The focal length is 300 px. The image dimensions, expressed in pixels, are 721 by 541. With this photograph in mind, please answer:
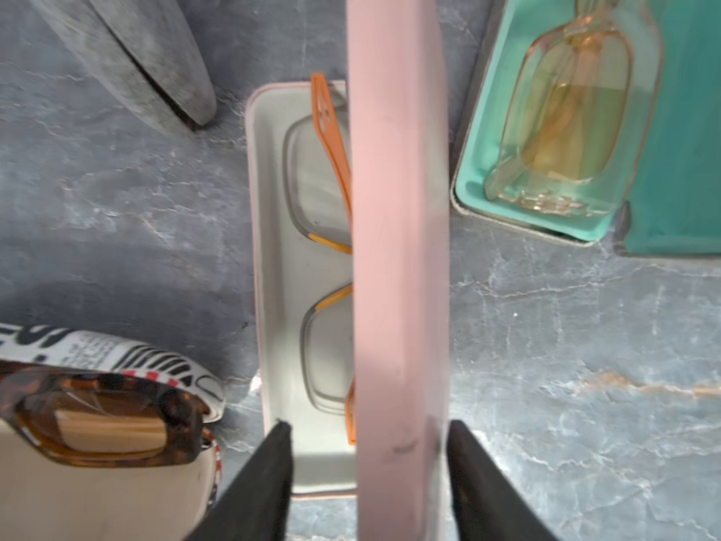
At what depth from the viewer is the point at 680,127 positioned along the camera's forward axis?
10.2 centimetres

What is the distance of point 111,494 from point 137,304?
0.238ft

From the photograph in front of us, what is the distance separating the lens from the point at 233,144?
138 millimetres

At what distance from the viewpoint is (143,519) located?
117 mm

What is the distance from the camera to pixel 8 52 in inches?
5.35

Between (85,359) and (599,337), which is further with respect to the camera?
(599,337)

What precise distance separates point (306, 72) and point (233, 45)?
35 millimetres

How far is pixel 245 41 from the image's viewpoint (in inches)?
5.31

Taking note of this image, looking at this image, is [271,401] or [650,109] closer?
[650,109]

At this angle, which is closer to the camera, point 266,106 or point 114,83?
point 114,83

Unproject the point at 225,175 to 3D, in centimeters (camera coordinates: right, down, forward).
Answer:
(-6.2, -4.1, 13.9)

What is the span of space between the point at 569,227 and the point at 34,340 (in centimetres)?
19.1

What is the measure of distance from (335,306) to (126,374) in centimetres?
7.9

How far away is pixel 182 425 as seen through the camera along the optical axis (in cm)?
11.6

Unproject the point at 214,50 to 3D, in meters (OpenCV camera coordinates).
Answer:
(-0.066, -0.093, 0.135)

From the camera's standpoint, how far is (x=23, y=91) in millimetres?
137

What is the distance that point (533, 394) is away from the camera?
0.15 meters

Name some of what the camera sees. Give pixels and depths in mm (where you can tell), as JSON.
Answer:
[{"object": "pink glasses case", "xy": [271, 280]}, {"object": "shut grey case", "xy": [136, 50], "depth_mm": 85}]
